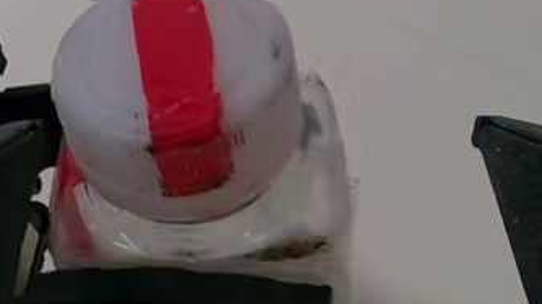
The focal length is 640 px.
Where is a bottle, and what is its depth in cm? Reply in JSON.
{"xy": [202, 160], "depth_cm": 8.9}
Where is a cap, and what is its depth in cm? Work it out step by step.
Location: (177, 99)
Edges: (59, 116), (297, 82)
Span in the image = sqrt((297 - 59)^2 + (116 - 82)^2) = 240 px
True span: about 3.5 cm
Depth = focal length * true span / span in the image = 640 * 3.5 / 240 = 9.3 cm
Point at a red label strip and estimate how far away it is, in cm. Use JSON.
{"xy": [169, 18], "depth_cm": 9.6}
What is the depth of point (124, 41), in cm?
9.5
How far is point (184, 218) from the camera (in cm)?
10.0
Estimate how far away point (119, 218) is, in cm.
10.8
